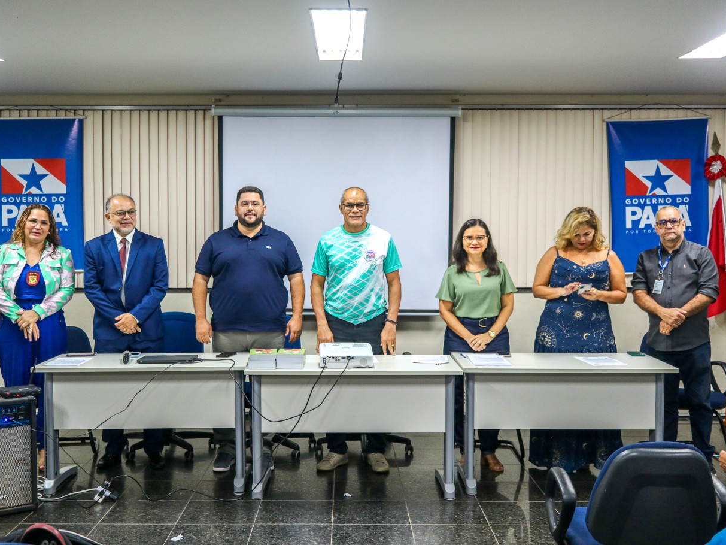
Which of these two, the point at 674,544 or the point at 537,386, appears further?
the point at 537,386

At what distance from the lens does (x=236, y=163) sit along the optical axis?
185 inches

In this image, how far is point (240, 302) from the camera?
3.59 metres

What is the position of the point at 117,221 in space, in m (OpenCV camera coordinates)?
(-1.54, -0.32, 3.51)

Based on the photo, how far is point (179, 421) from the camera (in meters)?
3.13

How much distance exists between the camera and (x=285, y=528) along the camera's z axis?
2.76 m

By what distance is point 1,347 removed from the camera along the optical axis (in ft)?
11.1

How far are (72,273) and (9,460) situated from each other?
1220mm

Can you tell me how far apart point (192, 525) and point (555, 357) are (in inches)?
85.6

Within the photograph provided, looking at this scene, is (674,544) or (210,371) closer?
(674,544)

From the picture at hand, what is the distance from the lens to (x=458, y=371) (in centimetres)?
307

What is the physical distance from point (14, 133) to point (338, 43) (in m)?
2.98

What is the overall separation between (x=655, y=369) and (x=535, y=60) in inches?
86.5

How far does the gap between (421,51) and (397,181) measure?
4.00 ft

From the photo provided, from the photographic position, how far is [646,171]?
484 centimetres

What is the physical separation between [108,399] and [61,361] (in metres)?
0.35

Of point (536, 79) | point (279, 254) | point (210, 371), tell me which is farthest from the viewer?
point (536, 79)

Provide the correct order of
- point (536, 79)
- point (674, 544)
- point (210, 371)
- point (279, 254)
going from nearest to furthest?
point (674, 544), point (210, 371), point (279, 254), point (536, 79)

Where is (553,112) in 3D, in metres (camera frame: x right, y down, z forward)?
(1.60, -1.34, 4.84)

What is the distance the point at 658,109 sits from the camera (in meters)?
4.88

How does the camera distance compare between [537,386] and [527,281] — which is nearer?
[537,386]

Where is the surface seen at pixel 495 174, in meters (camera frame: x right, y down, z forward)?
(1.12, -0.83, 4.85)

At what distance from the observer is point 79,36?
343 centimetres
